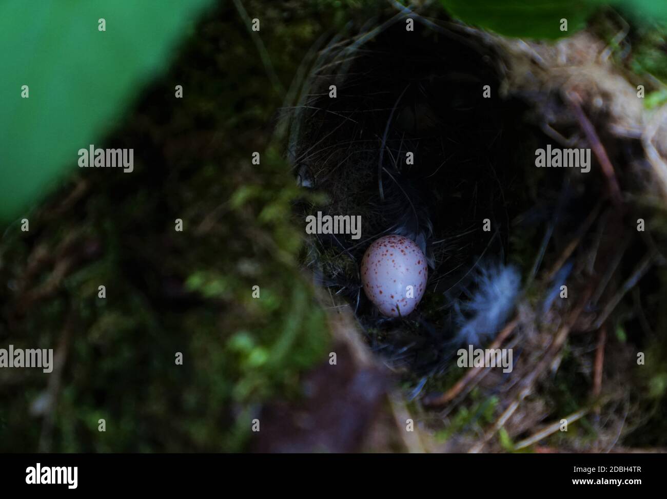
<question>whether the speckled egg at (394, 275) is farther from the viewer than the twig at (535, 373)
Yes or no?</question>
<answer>yes</answer>
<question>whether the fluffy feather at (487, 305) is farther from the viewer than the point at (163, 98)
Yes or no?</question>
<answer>yes</answer>
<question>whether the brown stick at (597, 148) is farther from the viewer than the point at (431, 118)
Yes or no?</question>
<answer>no</answer>
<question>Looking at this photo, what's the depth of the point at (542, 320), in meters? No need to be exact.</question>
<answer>0.09 meters</answer>
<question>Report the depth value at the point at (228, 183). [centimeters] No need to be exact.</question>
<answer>7 centimeters</answer>
